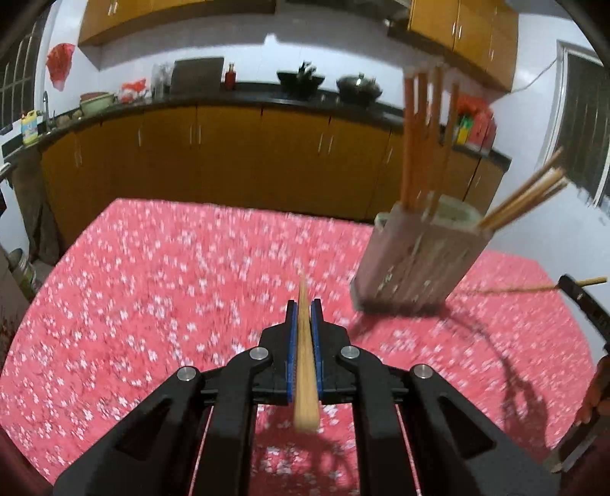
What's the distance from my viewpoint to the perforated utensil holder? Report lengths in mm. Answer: 223 mm.
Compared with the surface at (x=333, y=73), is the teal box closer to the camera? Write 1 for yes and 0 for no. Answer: I can't spot any teal box.
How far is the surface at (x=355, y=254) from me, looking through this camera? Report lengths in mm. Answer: 363 mm.
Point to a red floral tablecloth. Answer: (x=153, y=305)
